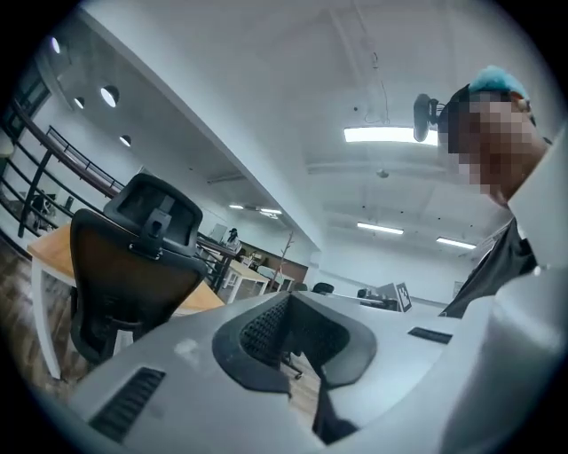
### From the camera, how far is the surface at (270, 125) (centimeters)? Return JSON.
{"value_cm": 202.8}

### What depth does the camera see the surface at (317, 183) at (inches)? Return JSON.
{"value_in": 134.9}

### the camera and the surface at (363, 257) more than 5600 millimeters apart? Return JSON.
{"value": false}

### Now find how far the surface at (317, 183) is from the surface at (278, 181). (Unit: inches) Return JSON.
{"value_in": 56.3}

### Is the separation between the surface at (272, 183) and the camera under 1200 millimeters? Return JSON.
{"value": false}

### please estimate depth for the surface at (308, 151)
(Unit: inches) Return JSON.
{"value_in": 105.1}

